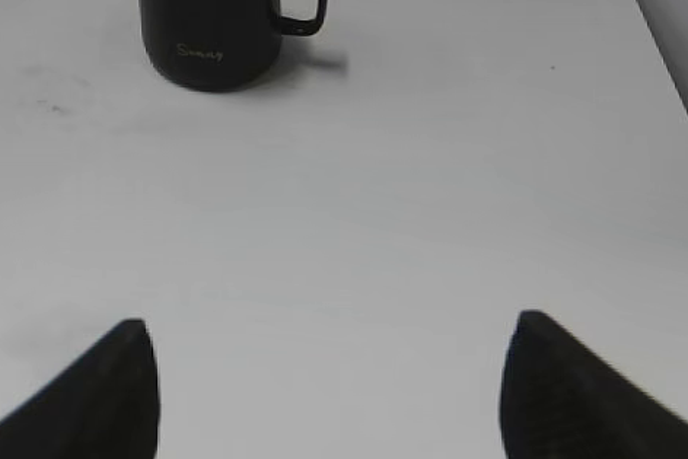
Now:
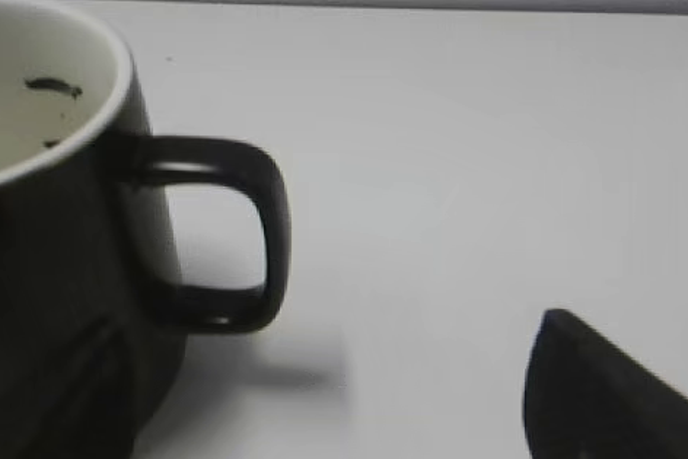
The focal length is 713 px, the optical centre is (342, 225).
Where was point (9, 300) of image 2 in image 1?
[236, 2]
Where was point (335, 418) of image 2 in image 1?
[339, 78]
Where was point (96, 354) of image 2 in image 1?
on the gripper
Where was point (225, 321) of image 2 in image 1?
[299, 30]
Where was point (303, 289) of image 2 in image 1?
[330, 33]
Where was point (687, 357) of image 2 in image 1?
[492, 70]
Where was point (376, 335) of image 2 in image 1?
[360, 52]
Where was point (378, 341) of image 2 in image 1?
[360, 54]
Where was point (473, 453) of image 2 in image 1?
[392, 93]
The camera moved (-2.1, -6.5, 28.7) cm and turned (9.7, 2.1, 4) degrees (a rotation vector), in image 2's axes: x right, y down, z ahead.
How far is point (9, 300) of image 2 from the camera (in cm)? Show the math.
Match in image 1: (236, 2)
Lens distortion: small
Corrected for the turn = (236, 2) rotated by (-9.7, -2.1, -4) degrees = (203, 136)
Disparity in x = 203 - 9 = 194 px
Pixels from centre = 203 - 342 = -139 px
Depth = (focal length · move right - pixels from centre · move ahead) / disparity = (713 · (-2.1) - (-139) · 28.7) / 194 = (-1497.3 - (-3989.3)) / 194 = 2492 / 194 = 12.8 cm
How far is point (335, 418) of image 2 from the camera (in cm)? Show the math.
Match in image 1: (339, 78)
Lens distortion: small
Corrected for the turn = (339, 78) rotated by (-9.7, -2.1, -4) degrees = (307, 202)
Disparity in y = 202 - 418 = -216 px
Pixels from centre = 202 - 225 = -23 px
Depth = (focal length · move down - pixels from centre · move ahead) / disparity = (713 · (-6.5) - (-23) · 28.7) / (-216) = (-4634.5 - (-660.1)) / (-216) = -3974.4 / (-216) = 18.4 cm
